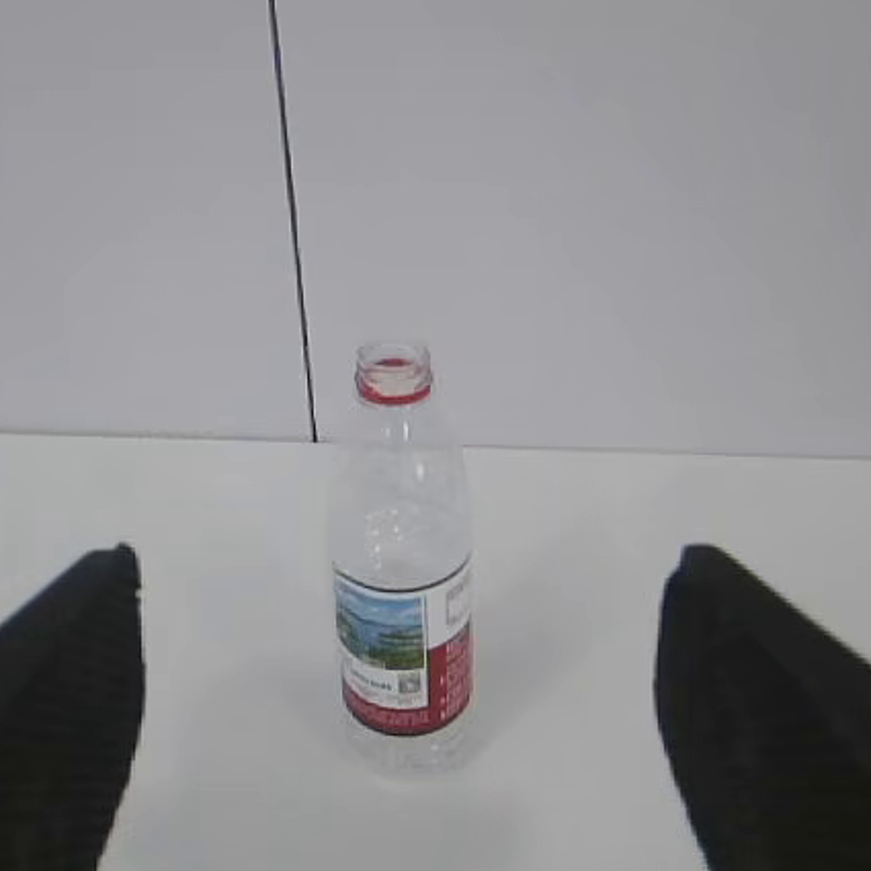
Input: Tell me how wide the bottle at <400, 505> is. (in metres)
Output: My estimate is 0.058 metres.
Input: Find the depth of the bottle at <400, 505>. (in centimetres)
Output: Approximately 40.5 centimetres.
